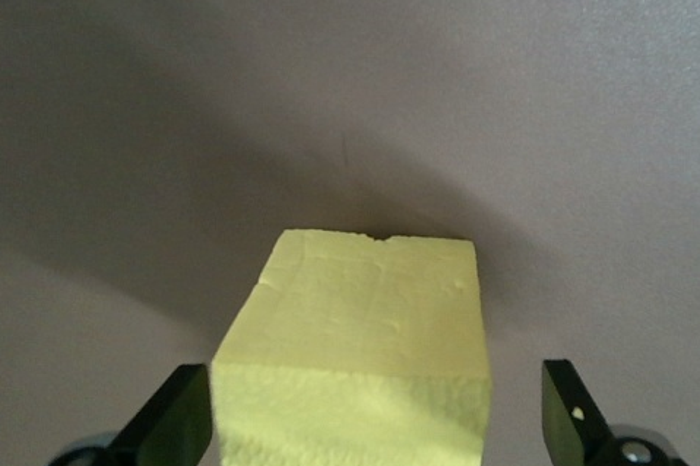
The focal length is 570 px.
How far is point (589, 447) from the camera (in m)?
0.112
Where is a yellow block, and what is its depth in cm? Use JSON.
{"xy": [354, 386], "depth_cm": 11.4}
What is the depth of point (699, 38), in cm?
14.8
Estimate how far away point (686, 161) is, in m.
0.160
